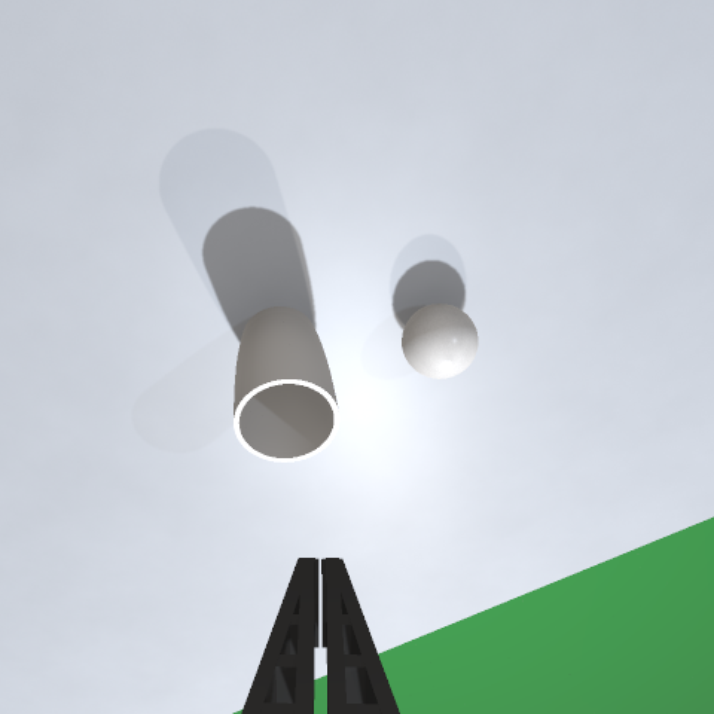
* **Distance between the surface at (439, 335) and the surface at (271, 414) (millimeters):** 95
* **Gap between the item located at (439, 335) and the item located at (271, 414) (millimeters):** 42
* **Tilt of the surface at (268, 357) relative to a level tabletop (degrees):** 89
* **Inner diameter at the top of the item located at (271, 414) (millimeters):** 44
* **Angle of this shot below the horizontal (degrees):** 55
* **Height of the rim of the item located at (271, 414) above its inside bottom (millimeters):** 71
